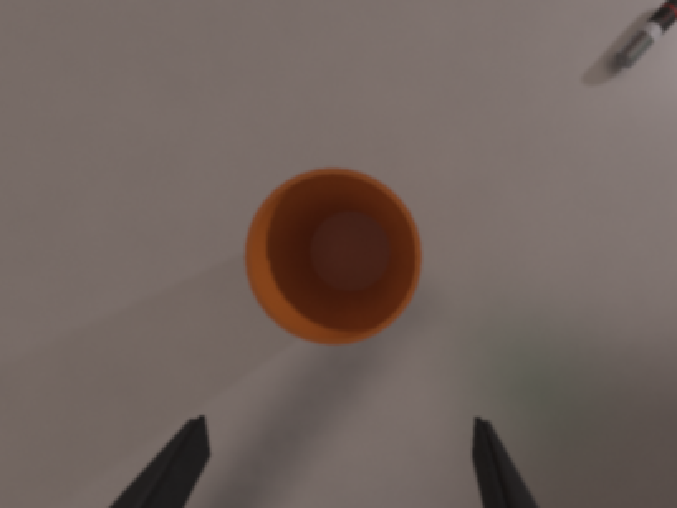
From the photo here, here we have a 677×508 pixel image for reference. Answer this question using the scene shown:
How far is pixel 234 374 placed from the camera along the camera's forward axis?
0.344 meters

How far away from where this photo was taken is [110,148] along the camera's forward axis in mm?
348

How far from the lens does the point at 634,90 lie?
30.5 centimetres

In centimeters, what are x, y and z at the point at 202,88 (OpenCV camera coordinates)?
(-9.1, -11.4, 33.9)

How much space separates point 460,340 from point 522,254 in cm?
7.5

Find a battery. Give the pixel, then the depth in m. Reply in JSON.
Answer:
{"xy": [649, 32], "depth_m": 0.290}

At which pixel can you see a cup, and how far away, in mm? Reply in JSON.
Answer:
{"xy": [333, 257], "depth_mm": 329}

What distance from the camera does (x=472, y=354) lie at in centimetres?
32.4

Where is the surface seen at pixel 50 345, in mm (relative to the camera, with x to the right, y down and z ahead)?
(-201, 65, 358)

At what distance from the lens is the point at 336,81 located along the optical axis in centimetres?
32.9

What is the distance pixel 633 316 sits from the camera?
310 millimetres

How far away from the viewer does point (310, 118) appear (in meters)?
0.332

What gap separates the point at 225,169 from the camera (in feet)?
1.114
